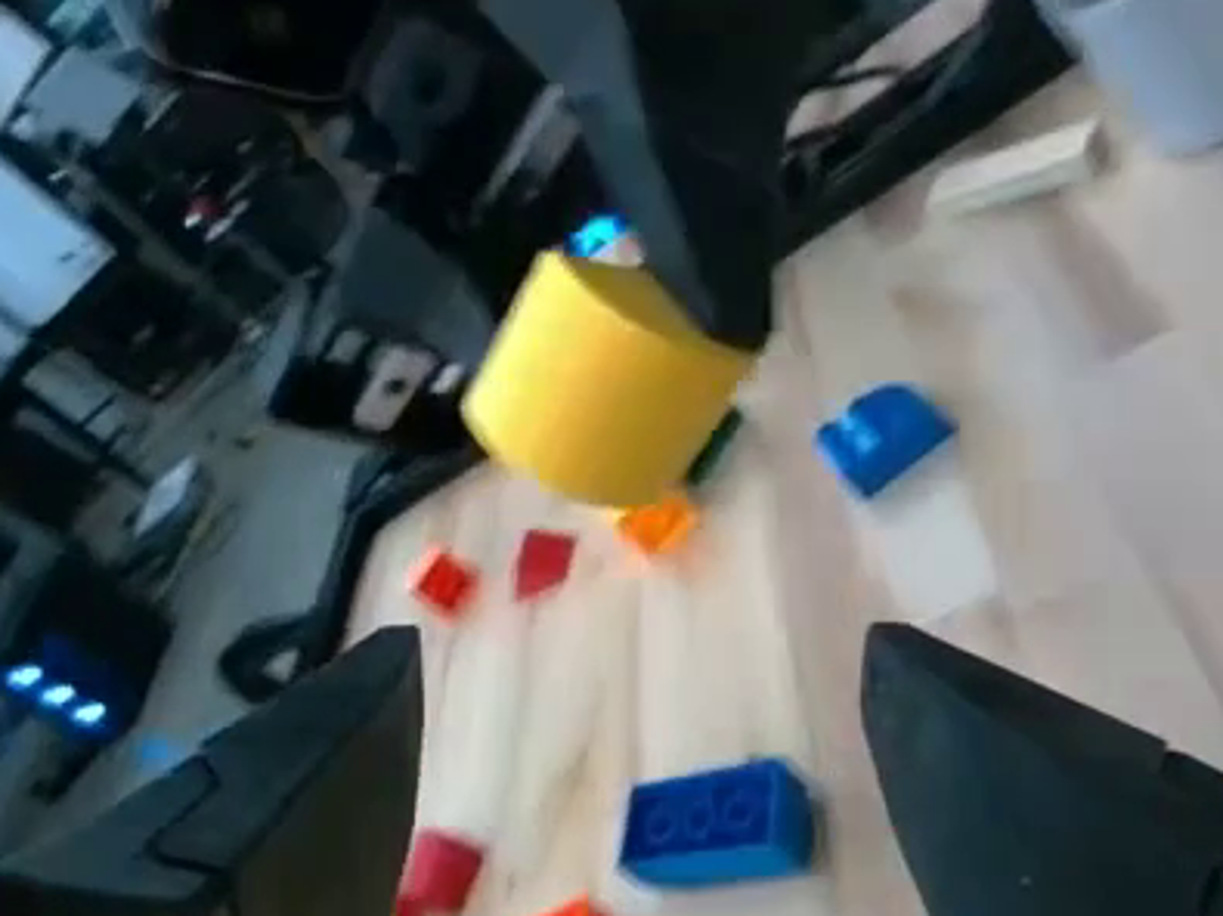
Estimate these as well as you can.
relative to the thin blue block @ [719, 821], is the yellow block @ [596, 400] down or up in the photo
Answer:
up
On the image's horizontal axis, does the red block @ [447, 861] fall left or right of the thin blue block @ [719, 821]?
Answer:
left
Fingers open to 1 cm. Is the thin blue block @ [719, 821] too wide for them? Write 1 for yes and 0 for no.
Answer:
1
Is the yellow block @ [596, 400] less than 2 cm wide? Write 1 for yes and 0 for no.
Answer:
0
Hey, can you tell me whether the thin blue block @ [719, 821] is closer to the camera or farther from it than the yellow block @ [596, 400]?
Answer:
farther
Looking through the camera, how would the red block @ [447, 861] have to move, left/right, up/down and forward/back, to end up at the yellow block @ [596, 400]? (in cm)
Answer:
5.0 cm right, 16.8 cm up, 28.5 cm back
